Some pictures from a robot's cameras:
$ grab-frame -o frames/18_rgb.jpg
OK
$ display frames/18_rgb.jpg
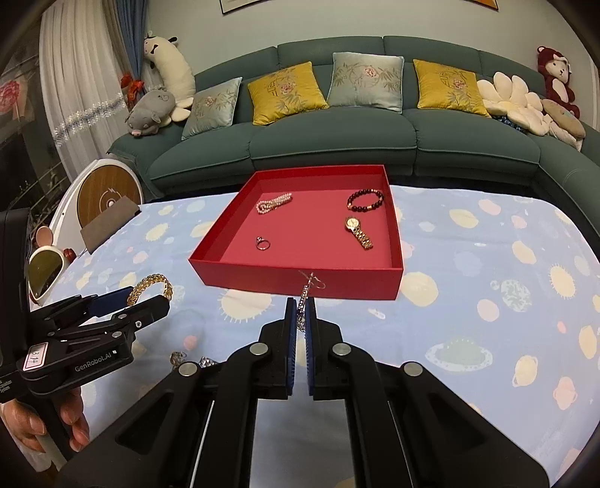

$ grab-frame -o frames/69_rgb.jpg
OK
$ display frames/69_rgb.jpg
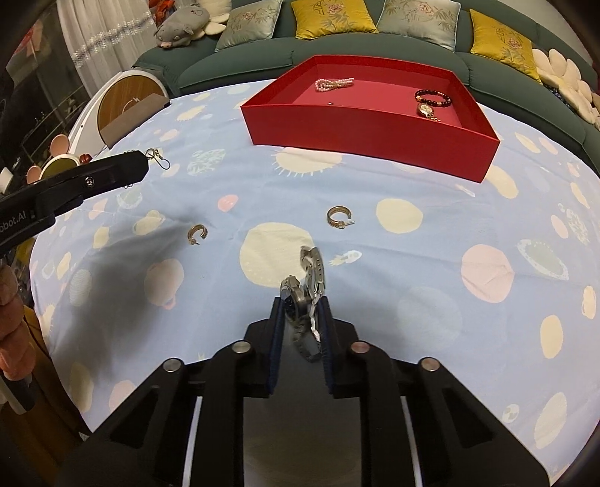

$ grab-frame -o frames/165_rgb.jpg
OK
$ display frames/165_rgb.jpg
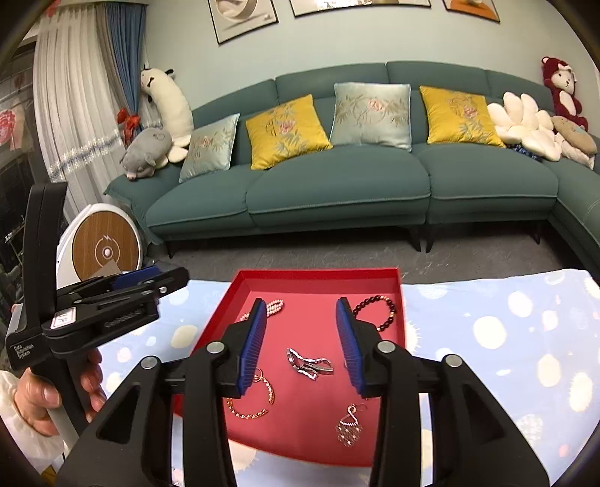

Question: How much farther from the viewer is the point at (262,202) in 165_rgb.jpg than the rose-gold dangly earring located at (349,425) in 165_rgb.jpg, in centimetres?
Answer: ~70.6 centimeters

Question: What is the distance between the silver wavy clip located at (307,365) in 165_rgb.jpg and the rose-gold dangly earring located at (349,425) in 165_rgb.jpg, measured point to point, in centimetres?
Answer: ~9.0 centimeters

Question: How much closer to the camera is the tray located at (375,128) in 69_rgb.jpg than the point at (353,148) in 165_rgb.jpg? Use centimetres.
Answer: 83.3 centimeters

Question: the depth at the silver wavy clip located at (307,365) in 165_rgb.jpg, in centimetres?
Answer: ~24.3 centimeters

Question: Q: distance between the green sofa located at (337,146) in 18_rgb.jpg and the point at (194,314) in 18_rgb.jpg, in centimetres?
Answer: ~79.2 centimeters

